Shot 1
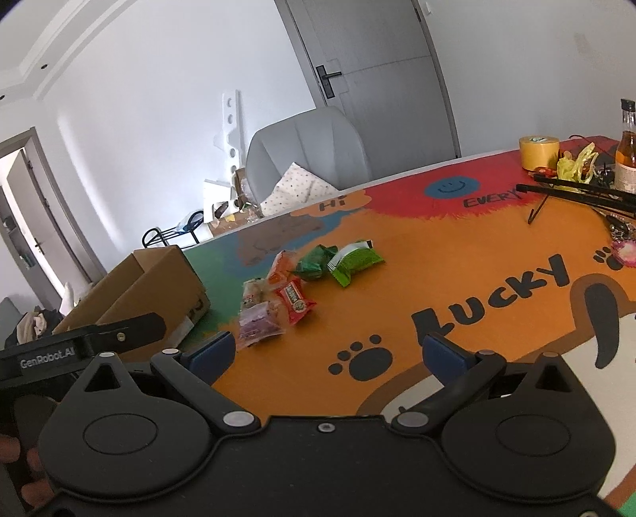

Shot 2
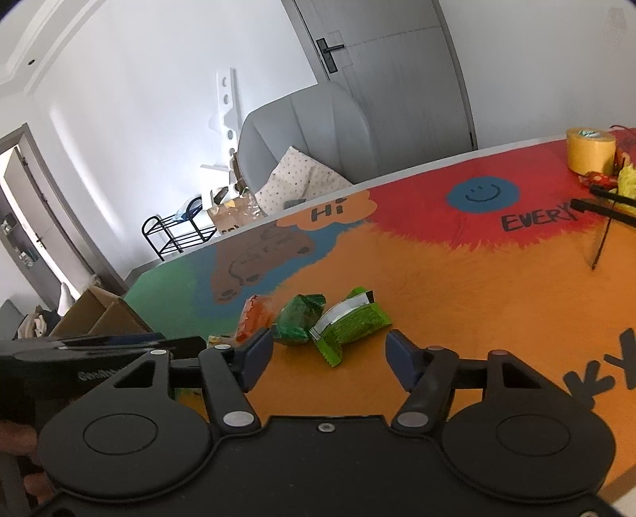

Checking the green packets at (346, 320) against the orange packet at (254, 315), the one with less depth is the green packets.
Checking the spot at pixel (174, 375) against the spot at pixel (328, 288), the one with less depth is the spot at pixel (174, 375).
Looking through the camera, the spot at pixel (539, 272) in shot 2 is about 0.208 metres away.
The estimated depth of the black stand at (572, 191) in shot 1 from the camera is 0.311 metres.
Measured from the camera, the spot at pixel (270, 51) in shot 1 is 1.548 metres away.
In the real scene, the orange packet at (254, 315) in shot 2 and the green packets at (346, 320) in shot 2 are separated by 0.100 metres, point to point.
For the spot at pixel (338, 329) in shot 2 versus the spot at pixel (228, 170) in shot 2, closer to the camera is the spot at pixel (338, 329) in shot 2.
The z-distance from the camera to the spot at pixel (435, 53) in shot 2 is 1.377 metres.
